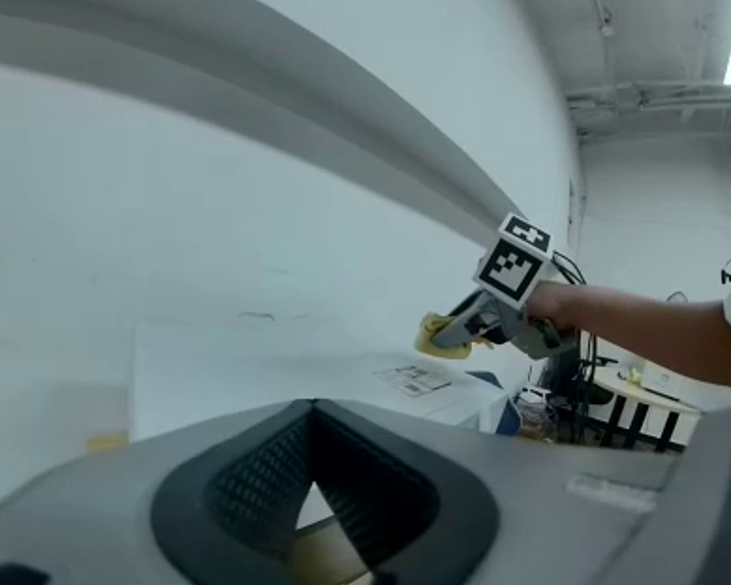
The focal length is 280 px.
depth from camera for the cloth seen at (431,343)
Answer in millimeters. The depth is 415 mm.
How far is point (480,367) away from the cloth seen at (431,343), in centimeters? The distance is about 122.6 cm.
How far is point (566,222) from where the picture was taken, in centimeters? Roughly 210.9 cm.
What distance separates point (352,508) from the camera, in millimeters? The camera is 91 mm from point (352,508).
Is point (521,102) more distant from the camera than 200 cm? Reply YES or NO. NO.
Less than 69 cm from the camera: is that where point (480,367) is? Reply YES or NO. NO.
